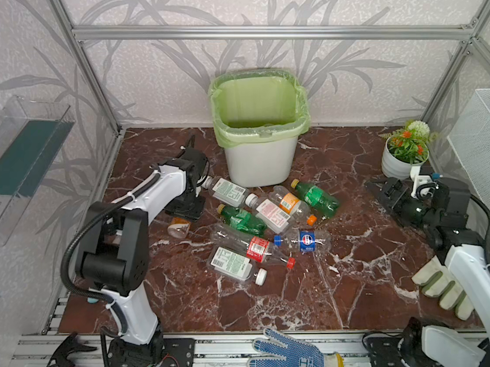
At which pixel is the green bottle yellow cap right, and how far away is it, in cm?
(323, 204), 96.5 cm
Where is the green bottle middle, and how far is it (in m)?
(241, 220), 0.941 m
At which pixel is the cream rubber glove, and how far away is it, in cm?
(435, 283), 84.7 cm
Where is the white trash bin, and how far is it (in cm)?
(259, 164), 101.1 cm
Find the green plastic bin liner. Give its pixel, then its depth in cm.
(247, 106), 104.4 cm
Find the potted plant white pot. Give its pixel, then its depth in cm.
(408, 146), 95.2 cm
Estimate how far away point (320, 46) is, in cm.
103.6
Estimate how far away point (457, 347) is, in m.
0.549
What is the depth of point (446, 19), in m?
0.966
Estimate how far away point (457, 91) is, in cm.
108.5
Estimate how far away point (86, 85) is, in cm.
108.7
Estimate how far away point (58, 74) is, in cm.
93.5
